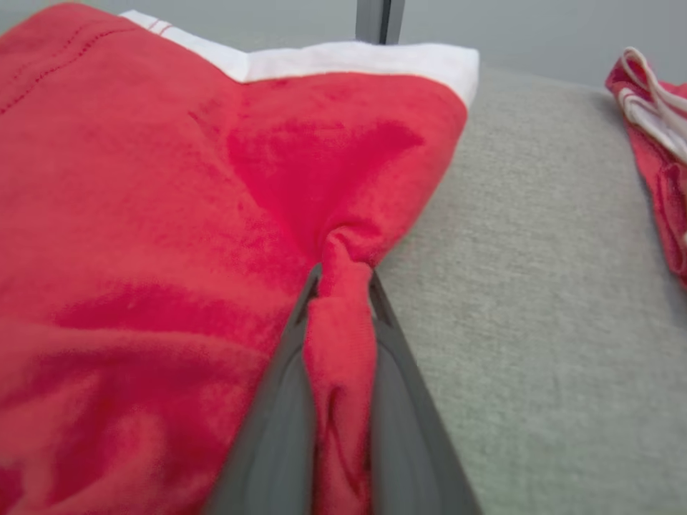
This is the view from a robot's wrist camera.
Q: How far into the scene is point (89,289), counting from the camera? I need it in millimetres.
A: The camera is 92 mm from point (89,289).
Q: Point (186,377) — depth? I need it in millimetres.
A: Roughly 86 mm from the viewpoint.
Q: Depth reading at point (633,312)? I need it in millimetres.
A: Roughly 115 mm.
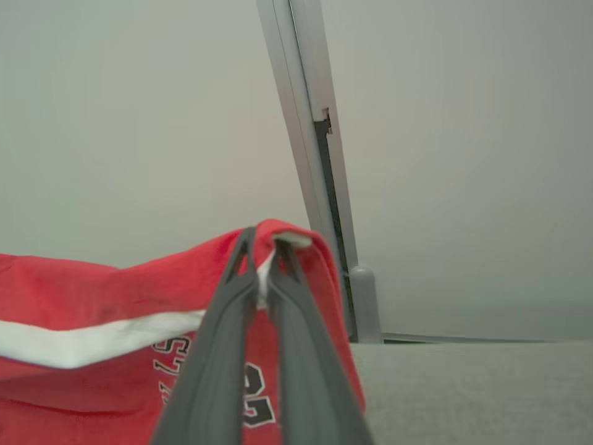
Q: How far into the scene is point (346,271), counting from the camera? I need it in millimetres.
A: The camera is 530 mm from point (346,271).
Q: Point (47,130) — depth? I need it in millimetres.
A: Roughly 469 mm from the viewpoint.
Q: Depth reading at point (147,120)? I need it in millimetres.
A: Roughly 436 mm.
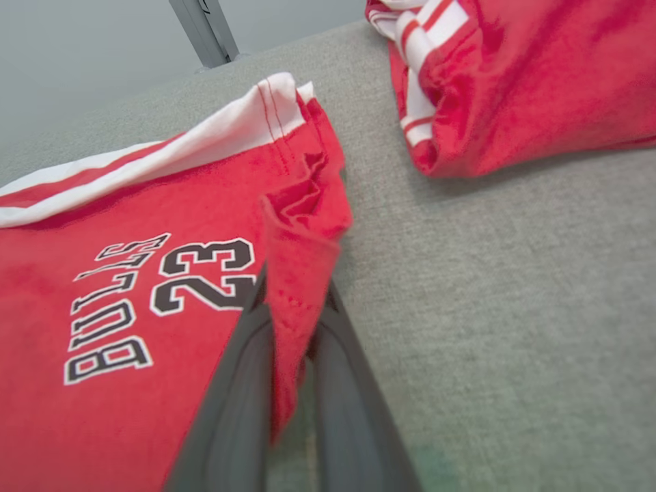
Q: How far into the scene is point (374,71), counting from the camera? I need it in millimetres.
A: The camera is 188 mm from point (374,71).
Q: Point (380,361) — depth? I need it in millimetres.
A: Roughly 98 mm from the viewpoint.
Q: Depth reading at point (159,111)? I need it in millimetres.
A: Roughly 222 mm.
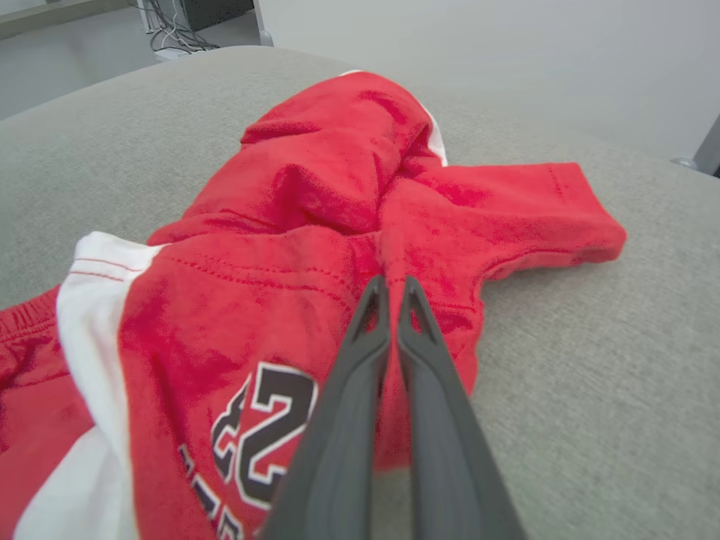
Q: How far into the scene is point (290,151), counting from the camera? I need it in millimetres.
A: The camera is 156 mm from point (290,151).
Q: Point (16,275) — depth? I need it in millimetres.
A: Roughly 206 mm from the viewpoint.
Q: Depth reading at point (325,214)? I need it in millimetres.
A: Roughly 149 mm.
